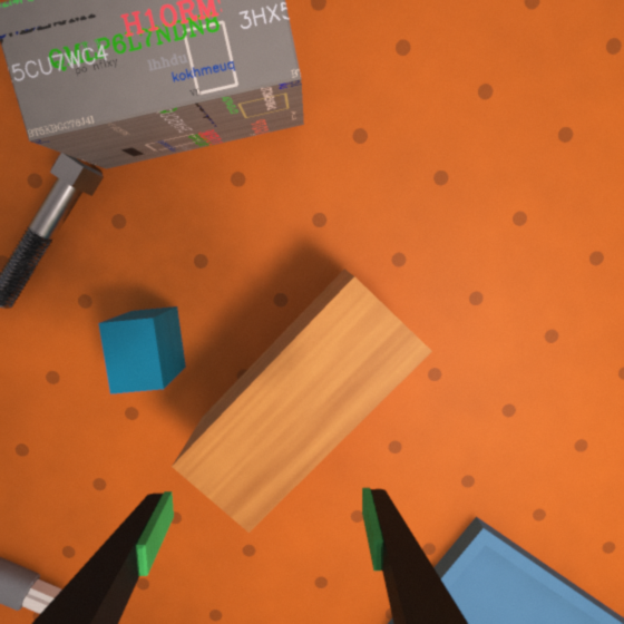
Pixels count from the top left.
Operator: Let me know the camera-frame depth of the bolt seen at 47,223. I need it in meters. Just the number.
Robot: 0.210
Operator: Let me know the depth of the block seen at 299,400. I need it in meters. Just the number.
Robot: 0.181
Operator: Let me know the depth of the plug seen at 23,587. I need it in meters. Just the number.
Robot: 0.238
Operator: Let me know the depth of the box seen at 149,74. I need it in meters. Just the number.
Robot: 0.156
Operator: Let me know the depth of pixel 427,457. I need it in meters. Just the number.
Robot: 0.242
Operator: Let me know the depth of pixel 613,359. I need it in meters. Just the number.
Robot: 0.235
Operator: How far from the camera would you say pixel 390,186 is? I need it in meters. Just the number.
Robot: 0.222
